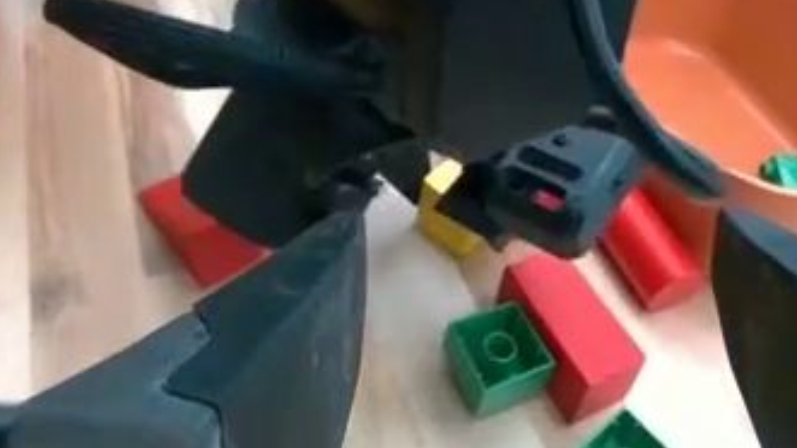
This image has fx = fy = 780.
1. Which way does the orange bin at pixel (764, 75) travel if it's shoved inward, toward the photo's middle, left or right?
left
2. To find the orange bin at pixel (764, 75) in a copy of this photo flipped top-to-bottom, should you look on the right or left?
right
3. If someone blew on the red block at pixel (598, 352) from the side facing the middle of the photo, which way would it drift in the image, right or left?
right
